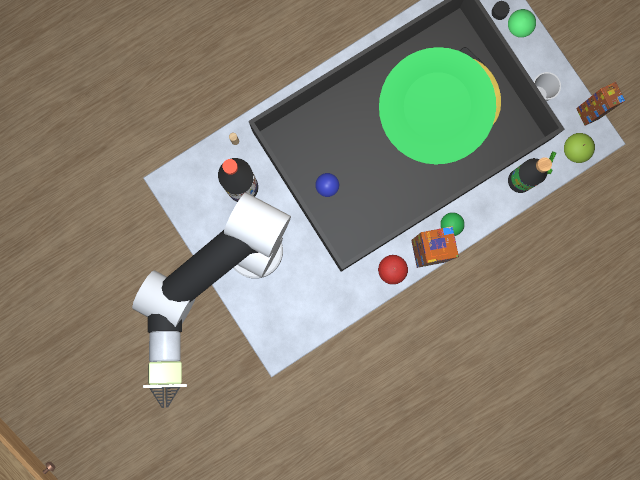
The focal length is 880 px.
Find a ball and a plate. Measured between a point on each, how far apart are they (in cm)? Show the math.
Ball: at (454, 221), depth ≈ 203.9 cm
Plate: at (437, 105), depth ≈ 203.1 cm
Offset across the image ≈ 27.2 cm
Depth offset = 203.9 - 203.1 = 0.8 cm
Total distance = sqrt(offset across the image^2 + depth offset^2) = sqrt(27.2^2 + 0.8^2) = 27.2 cm
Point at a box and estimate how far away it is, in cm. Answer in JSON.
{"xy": [600, 103], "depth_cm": 196.9}
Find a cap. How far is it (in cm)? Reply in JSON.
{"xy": [500, 10], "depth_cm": 211.3}
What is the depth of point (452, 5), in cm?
206.9
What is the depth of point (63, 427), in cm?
265.0
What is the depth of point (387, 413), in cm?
265.4
